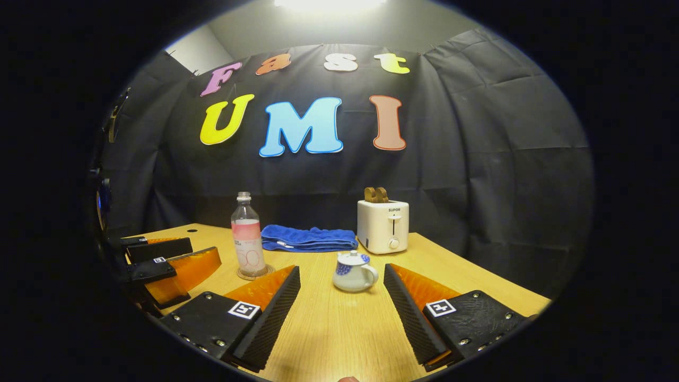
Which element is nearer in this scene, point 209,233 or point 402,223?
point 402,223

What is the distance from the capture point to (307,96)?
0.620m

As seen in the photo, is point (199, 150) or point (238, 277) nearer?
point (238, 277)

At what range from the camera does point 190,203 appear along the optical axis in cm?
65.4

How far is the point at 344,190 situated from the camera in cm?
67.0

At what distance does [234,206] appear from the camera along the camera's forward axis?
2.189 ft

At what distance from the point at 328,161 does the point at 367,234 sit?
0.348 m

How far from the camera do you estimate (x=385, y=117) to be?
0.651 metres

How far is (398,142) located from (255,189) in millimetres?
641

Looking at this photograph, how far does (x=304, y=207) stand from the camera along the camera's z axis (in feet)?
2.203

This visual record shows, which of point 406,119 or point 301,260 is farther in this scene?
point 406,119

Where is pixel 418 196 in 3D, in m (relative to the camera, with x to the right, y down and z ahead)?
(0.358, -0.055, 0.693)

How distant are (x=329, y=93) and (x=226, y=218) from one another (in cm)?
79.5

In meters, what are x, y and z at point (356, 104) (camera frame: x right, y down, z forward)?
(0.091, -0.505, 0.632)

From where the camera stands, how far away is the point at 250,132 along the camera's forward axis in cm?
62.3

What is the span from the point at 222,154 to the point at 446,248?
42.59 inches

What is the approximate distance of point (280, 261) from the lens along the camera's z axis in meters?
0.407
